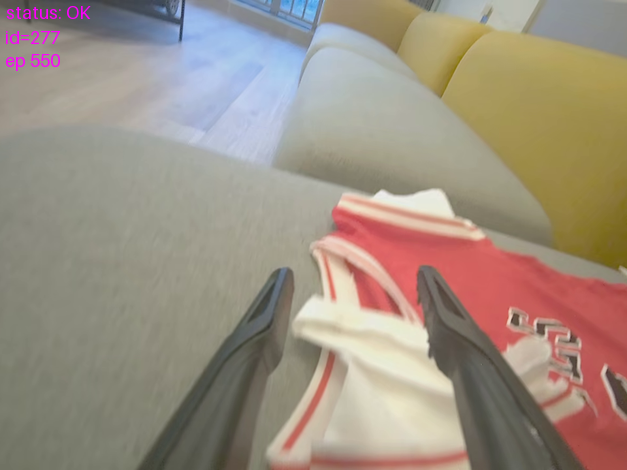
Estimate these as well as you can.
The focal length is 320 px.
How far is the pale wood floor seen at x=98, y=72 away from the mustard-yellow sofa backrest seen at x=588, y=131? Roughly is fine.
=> around 62 inches
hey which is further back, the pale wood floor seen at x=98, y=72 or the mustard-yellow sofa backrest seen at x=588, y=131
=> the pale wood floor
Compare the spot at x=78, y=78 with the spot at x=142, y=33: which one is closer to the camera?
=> the spot at x=78, y=78
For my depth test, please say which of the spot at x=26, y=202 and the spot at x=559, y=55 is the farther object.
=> the spot at x=559, y=55
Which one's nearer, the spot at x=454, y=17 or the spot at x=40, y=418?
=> the spot at x=40, y=418
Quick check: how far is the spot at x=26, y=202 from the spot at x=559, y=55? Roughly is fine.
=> around 44 inches
